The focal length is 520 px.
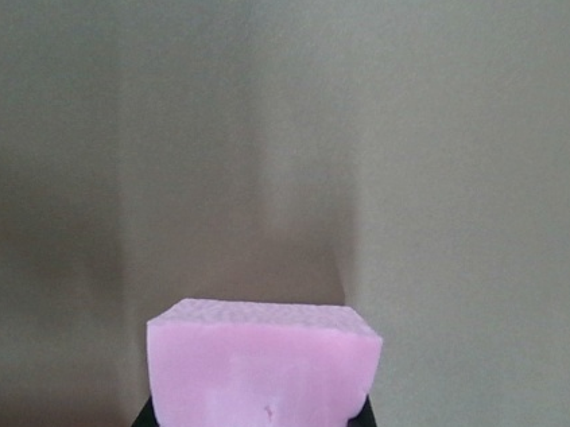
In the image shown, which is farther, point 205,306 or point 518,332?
point 518,332

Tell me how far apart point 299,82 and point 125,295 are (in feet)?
0.32

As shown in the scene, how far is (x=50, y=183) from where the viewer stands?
18.1 centimetres

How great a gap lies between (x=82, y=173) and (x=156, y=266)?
0.134 ft

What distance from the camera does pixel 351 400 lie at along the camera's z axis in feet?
0.44

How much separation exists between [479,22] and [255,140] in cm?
9.1

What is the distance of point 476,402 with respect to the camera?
19.9 centimetres

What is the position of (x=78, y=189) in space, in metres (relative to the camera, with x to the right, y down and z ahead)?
(-0.072, -0.008, 0.182)

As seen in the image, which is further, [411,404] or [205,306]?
[411,404]

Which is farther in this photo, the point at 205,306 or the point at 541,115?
the point at 541,115

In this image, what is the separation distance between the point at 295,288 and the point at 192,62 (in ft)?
0.29

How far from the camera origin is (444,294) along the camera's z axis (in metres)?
0.20

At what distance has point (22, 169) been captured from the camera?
18.0 cm

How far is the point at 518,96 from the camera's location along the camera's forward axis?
0.629 feet

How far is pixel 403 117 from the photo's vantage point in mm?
189

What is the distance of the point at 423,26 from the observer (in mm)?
187

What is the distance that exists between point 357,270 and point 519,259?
0.205 ft

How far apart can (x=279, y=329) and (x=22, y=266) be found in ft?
0.34

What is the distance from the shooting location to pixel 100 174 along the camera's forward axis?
0.18m

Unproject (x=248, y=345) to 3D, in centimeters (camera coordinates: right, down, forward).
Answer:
(-0.9, 3.4, 13.2)

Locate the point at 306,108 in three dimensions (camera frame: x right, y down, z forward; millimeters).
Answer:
(8, -37, 186)
